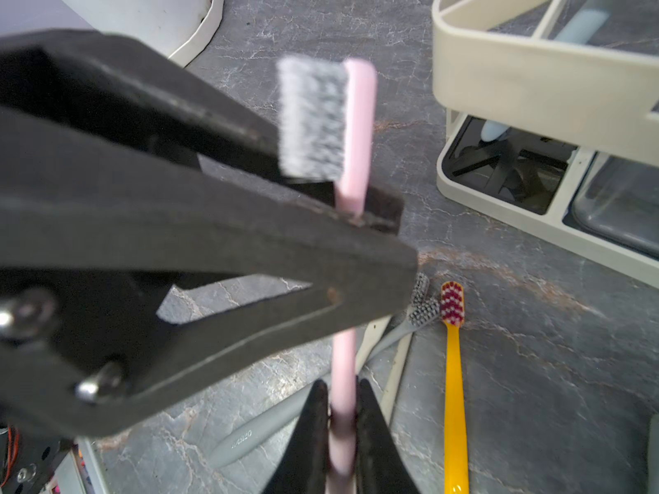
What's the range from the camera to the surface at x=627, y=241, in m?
0.132 m.
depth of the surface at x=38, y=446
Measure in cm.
25.2 cm.
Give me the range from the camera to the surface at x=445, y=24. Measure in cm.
9.2 cm.
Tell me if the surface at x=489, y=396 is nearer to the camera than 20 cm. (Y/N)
Y.
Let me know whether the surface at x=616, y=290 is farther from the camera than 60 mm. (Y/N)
Y.
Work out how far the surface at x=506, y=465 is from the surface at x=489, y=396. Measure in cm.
2.9 cm.
